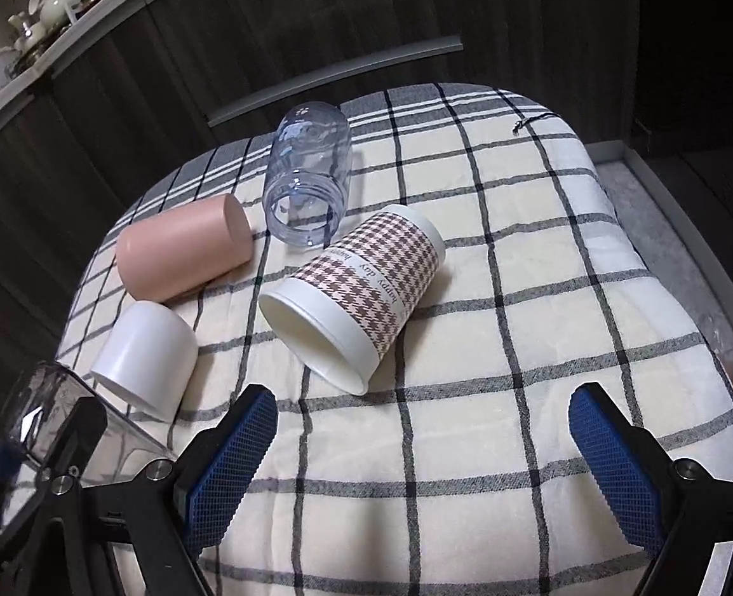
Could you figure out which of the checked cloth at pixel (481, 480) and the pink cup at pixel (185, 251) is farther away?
The pink cup.

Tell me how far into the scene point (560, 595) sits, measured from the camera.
~11.8 cm.

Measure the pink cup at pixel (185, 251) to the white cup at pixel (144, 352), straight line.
~9.2 cm.

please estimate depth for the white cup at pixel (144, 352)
~21.6 cm.

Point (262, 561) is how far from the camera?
~17.0 cm.

